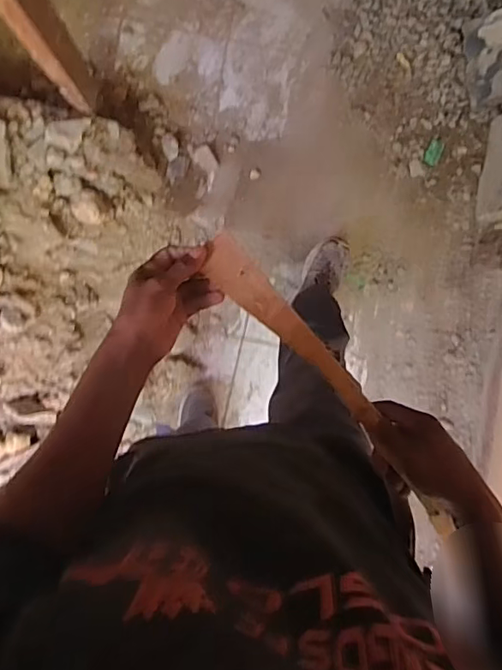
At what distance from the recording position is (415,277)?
1440 mm

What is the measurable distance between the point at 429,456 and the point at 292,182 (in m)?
1.020

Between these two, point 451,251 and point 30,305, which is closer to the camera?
point 30,305

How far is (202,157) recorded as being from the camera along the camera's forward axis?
1.361 meters

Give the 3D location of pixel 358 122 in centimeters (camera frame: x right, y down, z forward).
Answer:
(30.0, -59.3, 137.7)

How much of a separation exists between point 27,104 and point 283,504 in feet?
3.569

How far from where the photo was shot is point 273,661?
283 mm

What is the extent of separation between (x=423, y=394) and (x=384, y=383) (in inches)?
4.36

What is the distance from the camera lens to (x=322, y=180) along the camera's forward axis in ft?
4.621

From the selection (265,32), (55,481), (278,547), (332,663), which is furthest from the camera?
(265,32)

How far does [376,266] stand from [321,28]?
26.64 inches

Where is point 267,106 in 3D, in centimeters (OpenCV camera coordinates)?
(4.7, -63.5, 137.0)

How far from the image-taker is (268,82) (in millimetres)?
1364

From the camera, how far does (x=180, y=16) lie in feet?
4.377

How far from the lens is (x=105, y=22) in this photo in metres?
1.313

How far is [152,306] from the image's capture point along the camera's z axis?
1.736ft

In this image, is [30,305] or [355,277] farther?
[355,277]

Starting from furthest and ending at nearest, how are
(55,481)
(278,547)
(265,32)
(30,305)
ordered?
1. (265,32)
2. (30,305)
3. (55,481)
4. (278,547)

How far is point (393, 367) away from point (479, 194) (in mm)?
527

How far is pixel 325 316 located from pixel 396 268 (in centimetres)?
36.7

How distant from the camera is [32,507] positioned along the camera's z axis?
1.523 ft

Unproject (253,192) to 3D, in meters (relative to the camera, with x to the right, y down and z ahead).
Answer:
(0.009, -0.396, 1.393)
